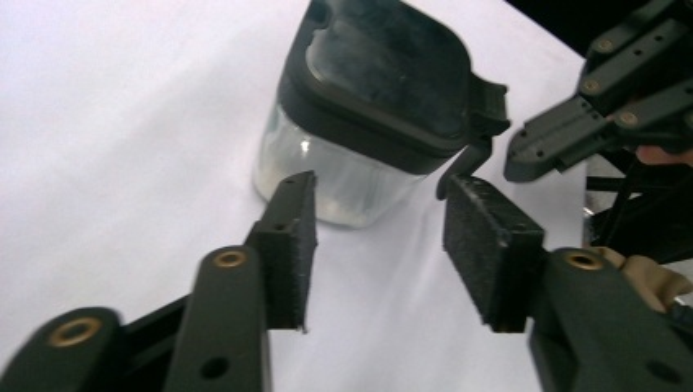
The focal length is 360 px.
### How far does the camera sit from the point at [499, 342]? No need to be exact. Use a full sentence.
In camera coordinates, the point at [499, 342] has a depth of 202 mm.

### The point at [321, 319] — depth? No need to be exact. Use a full sentence.
The z-distance from the camera to the point at [321, 319] is 170 mm.

### Could you tell me how far apart the point at [252, 252] and the point at [365, 373] really are? No need to be exact. Use a full sentence.
The segment joining the point at [252, 252] and the point at [365, 373] has a length of 122 mm.

### What distance is there between the point at [584, 80] and the point at [23, 245]? No need to be exact. Use a full sentence.
The 3D distance between the point at [584, 80] and the point at [23, 245] comes to 243 mm.

### What's the depth to the point at [23, 245]? No need to be exact. Use a full sentence.
The distance from the camera to the point at [23, 245] is 139 mm.

